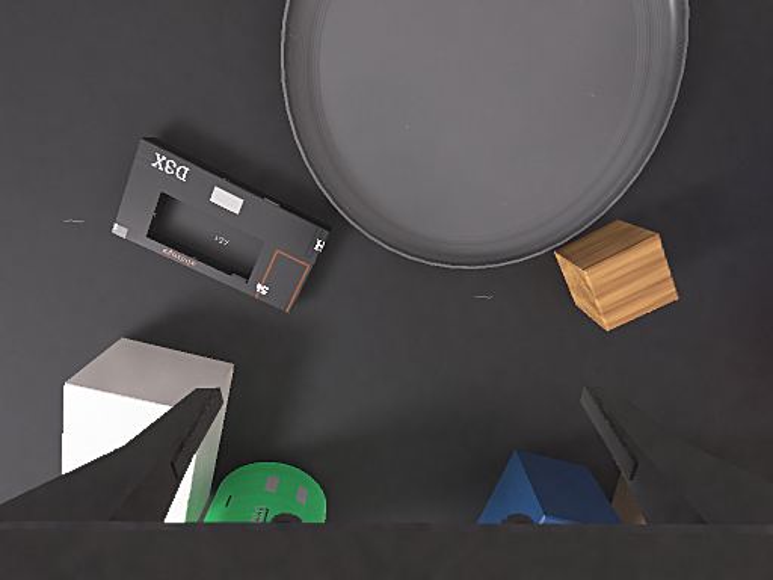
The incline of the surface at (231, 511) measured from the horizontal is 90 degrees.
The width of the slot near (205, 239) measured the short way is 25 millimetres.
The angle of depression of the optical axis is 70 degrees.
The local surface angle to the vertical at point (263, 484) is 0 degrees.
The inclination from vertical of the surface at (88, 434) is 90 degrees.
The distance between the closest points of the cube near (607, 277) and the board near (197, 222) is 121 millimetres.
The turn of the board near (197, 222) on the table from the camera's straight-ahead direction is 59 degrees.
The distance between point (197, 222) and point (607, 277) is 206 millimetres.
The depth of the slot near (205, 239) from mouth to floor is 10 millimetres.
